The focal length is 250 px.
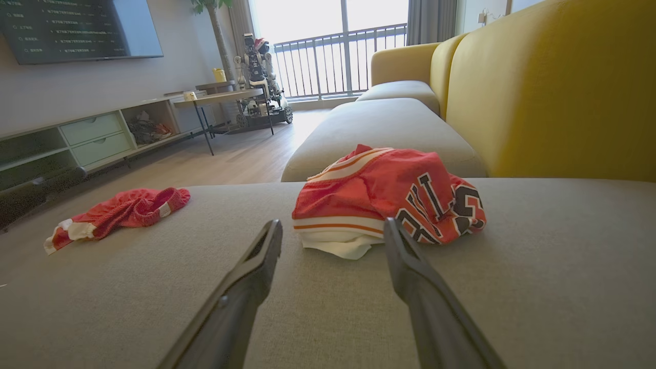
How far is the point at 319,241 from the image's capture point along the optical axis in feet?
0.921

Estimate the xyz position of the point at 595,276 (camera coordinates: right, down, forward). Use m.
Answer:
(0.237, 0.082, 0.217)

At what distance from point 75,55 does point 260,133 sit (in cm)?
157.0

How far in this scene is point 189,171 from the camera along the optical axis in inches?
74.27

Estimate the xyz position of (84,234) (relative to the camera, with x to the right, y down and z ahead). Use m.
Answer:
(-0.398, 0.083, 0.405)

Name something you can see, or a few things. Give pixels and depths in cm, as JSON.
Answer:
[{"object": "low cabinet", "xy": [92, 136], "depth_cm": 183.2}, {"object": "dark wall screen", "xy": [77, 28], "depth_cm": 187.5}, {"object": "table", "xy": [220, 97], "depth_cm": 218.1}]

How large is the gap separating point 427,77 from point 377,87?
0.512 metres

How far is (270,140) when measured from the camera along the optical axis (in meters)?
2.370

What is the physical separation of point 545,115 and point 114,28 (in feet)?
10.070

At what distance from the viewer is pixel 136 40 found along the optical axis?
7.630 feet

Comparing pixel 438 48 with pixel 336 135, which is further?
pixel 438 48

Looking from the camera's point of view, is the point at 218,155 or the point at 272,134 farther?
the point at 272,134

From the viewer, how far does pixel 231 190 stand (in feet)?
1.674

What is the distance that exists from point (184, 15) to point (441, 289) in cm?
380.2

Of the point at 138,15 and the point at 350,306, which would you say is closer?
the point at 350,306

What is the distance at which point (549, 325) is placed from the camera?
0.613 feet

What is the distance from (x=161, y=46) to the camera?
103.60 inches

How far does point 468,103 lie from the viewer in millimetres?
886
